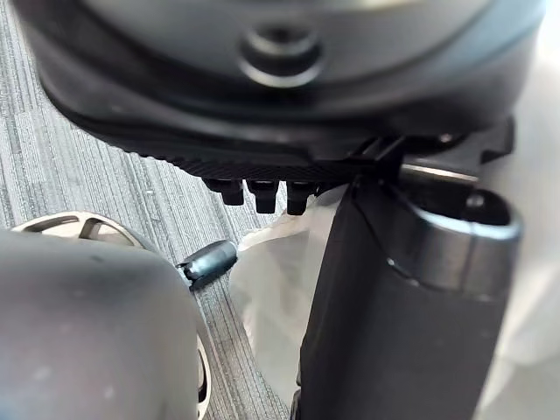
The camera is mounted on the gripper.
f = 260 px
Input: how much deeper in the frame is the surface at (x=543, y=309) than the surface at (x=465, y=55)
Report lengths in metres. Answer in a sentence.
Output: That's about 0.021m.
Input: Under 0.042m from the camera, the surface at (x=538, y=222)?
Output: Nope
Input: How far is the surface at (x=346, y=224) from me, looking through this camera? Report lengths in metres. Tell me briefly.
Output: Maybe 0.062m.
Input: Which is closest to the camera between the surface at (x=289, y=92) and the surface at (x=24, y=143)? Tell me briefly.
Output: Looks like the surface at (x=289, y=92).
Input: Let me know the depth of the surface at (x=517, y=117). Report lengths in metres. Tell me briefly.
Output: Roughly 0.072m from the viewpoint.
